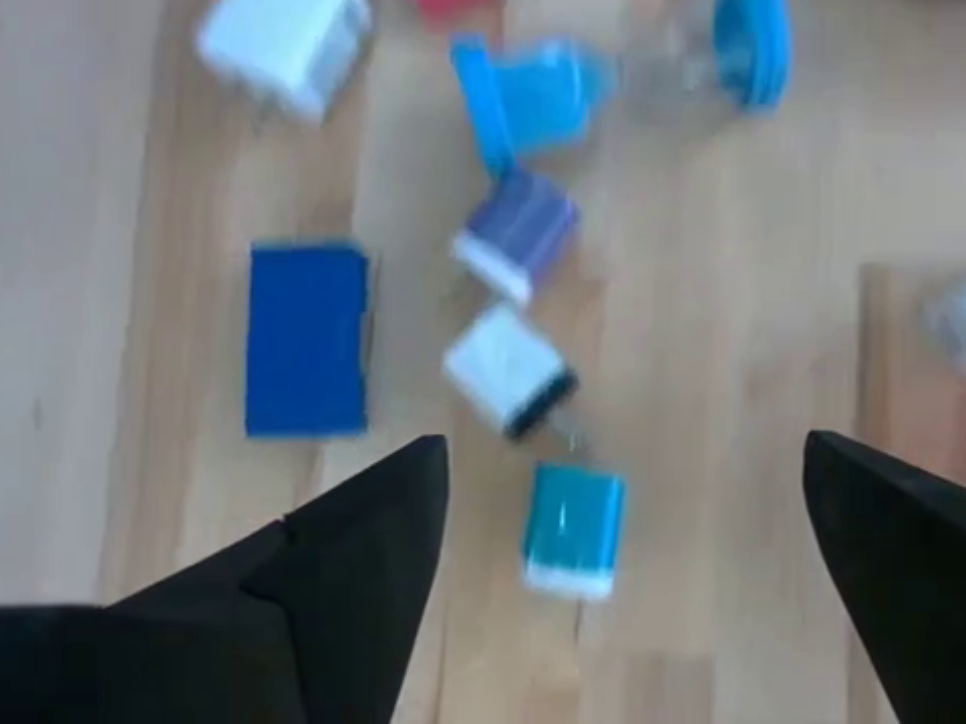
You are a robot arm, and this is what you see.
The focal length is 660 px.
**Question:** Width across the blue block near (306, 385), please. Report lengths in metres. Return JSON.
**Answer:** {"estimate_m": 0.035}

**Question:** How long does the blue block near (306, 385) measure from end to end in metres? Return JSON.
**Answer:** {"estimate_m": 0.060}

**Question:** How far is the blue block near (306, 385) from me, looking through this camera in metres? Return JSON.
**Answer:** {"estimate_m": 0.205}

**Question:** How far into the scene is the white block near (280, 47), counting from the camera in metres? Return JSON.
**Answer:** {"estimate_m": 0.207}

